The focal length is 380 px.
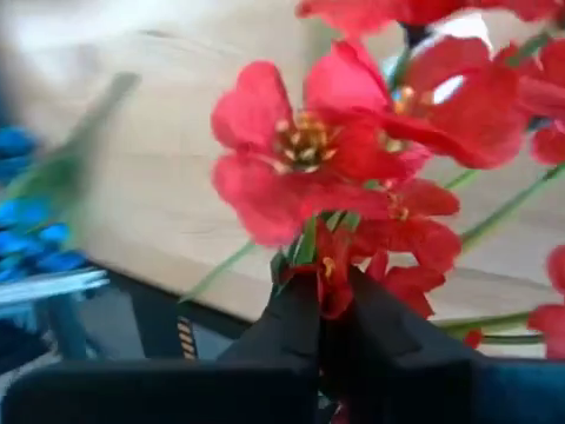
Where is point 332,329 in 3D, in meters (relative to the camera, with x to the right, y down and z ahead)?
(0.011, 0.026, 0.084)

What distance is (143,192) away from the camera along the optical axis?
39.3cm

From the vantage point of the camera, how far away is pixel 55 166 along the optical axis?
443 millimetres

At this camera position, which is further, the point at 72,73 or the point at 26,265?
the point at 26,265

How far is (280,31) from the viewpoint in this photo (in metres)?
0.23

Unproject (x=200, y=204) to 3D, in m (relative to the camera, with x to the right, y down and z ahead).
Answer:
(-0.072, -0.007, 0.342)

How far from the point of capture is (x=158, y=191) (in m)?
0.38

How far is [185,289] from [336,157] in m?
0.35

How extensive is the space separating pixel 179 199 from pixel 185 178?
2.7cm

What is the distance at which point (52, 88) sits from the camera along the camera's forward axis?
0.43 m

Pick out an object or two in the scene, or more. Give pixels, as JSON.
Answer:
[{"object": "blooms", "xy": [321, 262]}]

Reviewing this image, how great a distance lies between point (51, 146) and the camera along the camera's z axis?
477 mm

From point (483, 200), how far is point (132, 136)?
1.015 feet

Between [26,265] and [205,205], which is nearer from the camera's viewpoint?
[205,205]

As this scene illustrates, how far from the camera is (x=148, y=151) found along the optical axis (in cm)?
36.1

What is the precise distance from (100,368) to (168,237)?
0.37 m

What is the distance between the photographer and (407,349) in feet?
0.19

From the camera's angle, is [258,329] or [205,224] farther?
[205,224]
